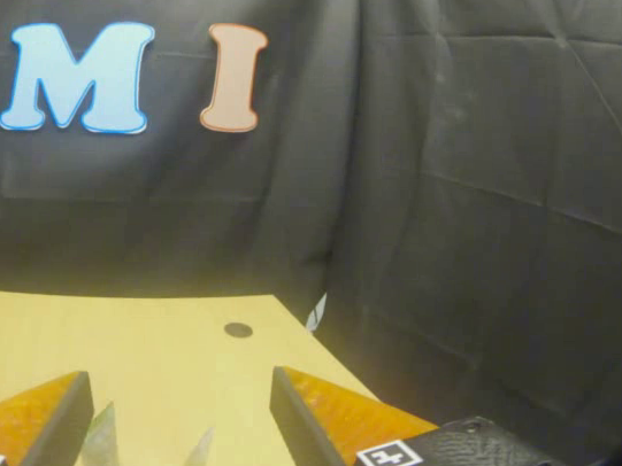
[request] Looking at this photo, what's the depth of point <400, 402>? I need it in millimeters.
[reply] 823
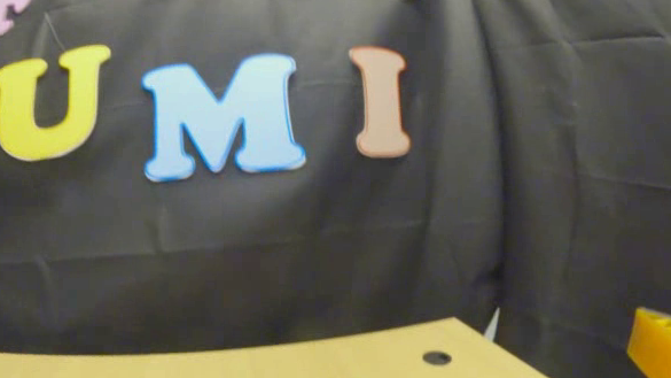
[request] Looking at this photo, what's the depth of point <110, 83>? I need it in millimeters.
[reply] 667
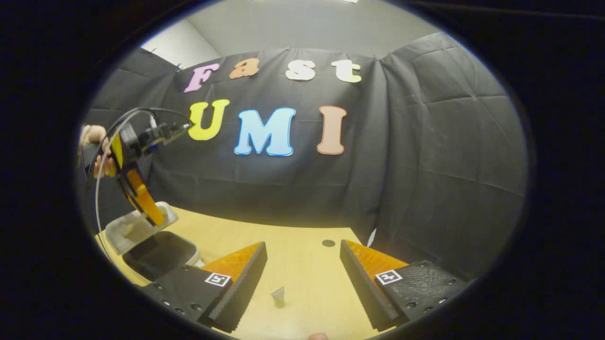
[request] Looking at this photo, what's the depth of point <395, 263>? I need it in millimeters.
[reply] 80
